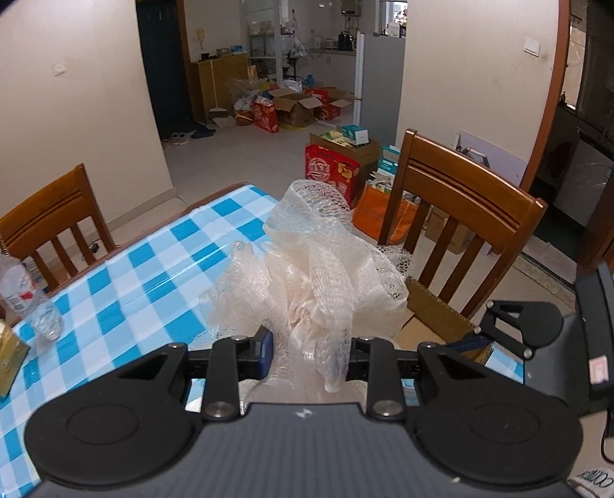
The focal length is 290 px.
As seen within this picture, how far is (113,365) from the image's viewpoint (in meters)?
0.355

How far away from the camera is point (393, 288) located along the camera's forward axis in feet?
0.475

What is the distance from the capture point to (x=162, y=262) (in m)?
0.514

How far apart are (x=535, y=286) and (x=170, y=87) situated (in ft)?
14.206

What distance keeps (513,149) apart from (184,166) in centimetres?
262.5

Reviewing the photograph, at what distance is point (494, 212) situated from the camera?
1.766ft

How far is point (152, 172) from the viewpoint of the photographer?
6.064 feet

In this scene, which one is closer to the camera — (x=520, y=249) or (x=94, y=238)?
(x=520, y=249)

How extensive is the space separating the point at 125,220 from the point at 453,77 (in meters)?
2.383

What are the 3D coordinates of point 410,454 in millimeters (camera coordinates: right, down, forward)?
(21, 39, 44)

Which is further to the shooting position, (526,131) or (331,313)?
(526,131)

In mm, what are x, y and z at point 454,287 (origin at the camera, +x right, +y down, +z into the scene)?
(406, 80, 695)

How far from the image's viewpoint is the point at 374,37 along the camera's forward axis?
154.8cm

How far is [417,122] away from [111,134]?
198.0 cm

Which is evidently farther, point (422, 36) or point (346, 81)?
point (346, 81)

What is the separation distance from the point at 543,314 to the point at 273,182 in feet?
6.981

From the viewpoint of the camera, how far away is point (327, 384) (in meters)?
0.116

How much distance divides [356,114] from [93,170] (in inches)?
79.58

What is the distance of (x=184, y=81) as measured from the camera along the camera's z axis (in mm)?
3056

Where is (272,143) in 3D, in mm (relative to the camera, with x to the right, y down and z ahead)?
(-321, -1156, 2721)

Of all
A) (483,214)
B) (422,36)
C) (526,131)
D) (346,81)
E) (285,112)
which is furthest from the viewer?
(346,81)

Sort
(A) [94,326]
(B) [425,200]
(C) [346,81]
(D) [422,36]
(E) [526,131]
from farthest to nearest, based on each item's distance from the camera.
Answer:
(C) [346,81]
(D) [422,36]
(E) [526,131]
(B) [425,200]
(A) [94,326]

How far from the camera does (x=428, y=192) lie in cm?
66.4
